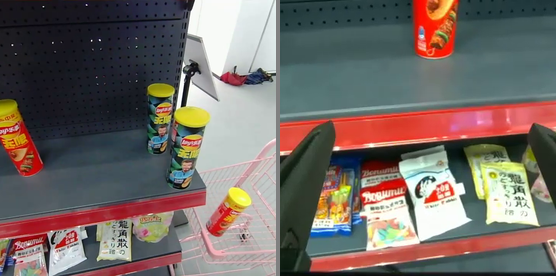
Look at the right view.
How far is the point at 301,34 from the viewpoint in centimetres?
50.9

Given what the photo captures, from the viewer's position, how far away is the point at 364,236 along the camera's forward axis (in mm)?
621

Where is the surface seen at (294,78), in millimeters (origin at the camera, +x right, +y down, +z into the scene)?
(-186, -89, 377)

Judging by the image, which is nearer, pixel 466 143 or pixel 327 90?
pixel 327 90

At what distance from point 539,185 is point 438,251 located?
32.4cm

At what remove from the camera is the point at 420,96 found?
13.19 inches

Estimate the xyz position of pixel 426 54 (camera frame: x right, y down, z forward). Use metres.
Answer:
(0.013, -0.138, 0.419)

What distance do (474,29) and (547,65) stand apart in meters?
0.184

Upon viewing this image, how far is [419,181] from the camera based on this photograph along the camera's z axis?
683 mm

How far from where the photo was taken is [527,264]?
962 mm

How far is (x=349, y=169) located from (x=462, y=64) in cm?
47.3

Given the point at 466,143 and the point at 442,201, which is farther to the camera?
the point at 466,143

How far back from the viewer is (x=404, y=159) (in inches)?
29.51

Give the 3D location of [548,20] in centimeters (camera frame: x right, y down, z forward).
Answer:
(28.7, -25.9, 56.0)

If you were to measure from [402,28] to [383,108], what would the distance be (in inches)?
10.89

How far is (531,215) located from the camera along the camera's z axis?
2.148 feet

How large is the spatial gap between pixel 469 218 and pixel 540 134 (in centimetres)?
57.7

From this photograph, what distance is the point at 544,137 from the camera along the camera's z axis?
4.65 inches

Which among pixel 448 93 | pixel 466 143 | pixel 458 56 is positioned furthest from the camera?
pixel 466 143

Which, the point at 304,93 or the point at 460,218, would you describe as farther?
the point at 460,218

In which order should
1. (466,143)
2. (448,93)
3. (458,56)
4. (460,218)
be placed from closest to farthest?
(448,93) < (458,56) < (460,218) < (466,143)

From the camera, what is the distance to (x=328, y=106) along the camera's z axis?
1.051 ft

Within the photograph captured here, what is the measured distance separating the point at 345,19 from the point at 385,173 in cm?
41.8
